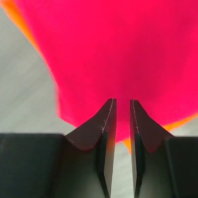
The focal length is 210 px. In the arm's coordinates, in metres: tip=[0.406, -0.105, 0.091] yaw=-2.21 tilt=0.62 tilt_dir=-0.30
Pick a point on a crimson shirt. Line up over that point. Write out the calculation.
Crimson shirt: at (157, 29)
Going straight down, the gripper lands at: (136, 80)
Gap right in the picture ≈ 0.017 m
Gap up in the picture ≈ 0.048 m
Picture right, in the arm's axes = (cos(yaw), sin(yaw)) = (cos(-2.21), sin(-2.21)) = (-0.597, -0.803)
Picture up, in the arm's axes = (-sin(yaw), cos(yaw)) = (0.803, -0.597)
Move = gap right × picture right + gap up × picture up = 0.017 × (-0.597, -0.803) + 0.048 × (0.803, -0.597) = (0.028, -0.042) m
New position = tip + move = (0.406, -0.105) + (0.028, -0.042) = (0.434, -0.147) m
Distance to move = √(0.028² + (-0.042)²) = 0.050 m
Lined up already (within 0.02 m)? 0.050 ≥ 0.02, so no
